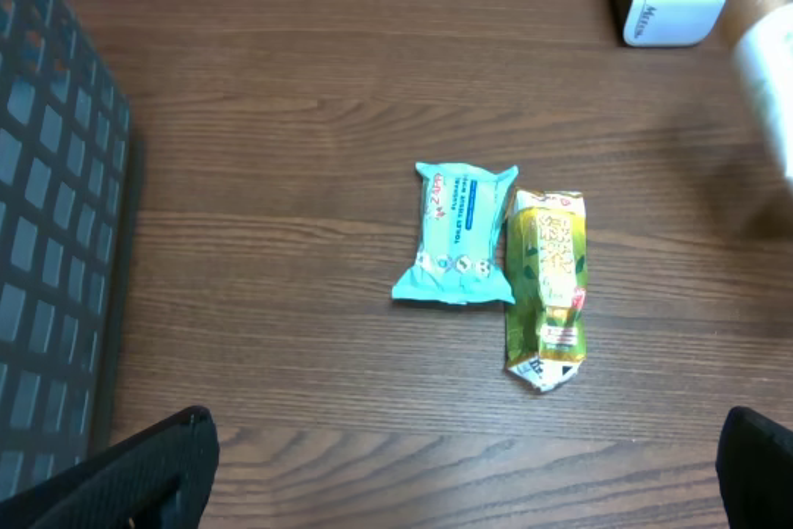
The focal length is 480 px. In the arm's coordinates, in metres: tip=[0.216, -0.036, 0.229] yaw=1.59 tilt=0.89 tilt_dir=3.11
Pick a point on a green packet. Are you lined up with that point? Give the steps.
Green packet: at (548, 272)
Where the gripper would land if lowered straight down: (434, 468)
Offset right in the image ≈ 0.071 m
Offset up in the image ≈ 0.120 m
Image right, in the arm's axes = (cos(yaw), sin(yaw)) = (cos(1.59), sin(1.59)) = (-0.019, 1.000)
Image up, in the arm's axes = (-sin(yaw), cos(yaw)) = (-1.000, -0.019)
Move = offset right * image right + offset up * image up = 0.071 * (-0.019, 1.000) + 0.120 * (-1.000, -0.019) = (-0.121, 0.069) m
New position = tip + move = (0.216, -0.036) + (-0.121, 0.069) = (0.095, 0.033) m
Distance to move = sqrt((-0.121)^2 + 0.069^2) = 0.139 m
Lined up (within 0.02 m)? 0.139 >= 0.02, so no
